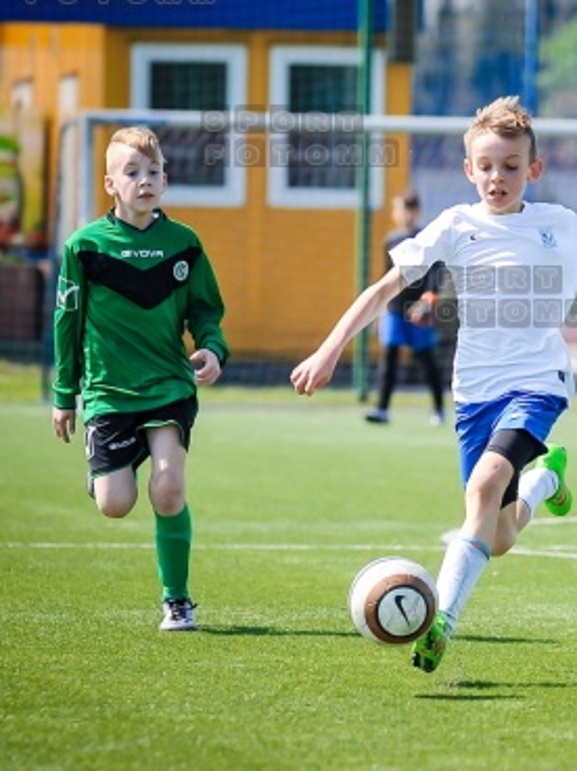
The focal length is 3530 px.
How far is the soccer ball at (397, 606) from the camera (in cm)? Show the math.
Opposite edges: (392, 556), (392, 645)
Physical span: about 28.5 cm
Apparent span = 645 - 556 = 89 px
Depth = focal length * physical span / apparent span = 3530 * 28.5 / 89 = 1130.4 cm
